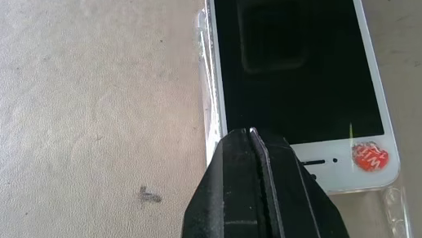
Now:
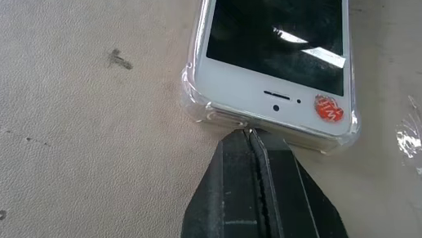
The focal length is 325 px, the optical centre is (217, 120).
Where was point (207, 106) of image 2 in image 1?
hidden
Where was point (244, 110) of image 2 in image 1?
hidden
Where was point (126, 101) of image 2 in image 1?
[168, 237]
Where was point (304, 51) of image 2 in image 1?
moved
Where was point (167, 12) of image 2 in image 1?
[173, 125]
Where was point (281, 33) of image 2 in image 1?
moved
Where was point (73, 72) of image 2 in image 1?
[114, 226]
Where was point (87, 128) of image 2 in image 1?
out of view
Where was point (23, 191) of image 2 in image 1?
out of view
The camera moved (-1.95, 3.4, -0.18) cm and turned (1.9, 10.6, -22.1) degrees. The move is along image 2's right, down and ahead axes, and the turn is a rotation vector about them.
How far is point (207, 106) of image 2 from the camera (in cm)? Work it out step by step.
Match in image 1: hidden, so can't triangulate
Estimated depth ~ 9.8 cm
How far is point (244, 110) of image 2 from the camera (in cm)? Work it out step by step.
Match in image 1: hidden, so can't triangulate
Estimated depth ~ 10.1 cm
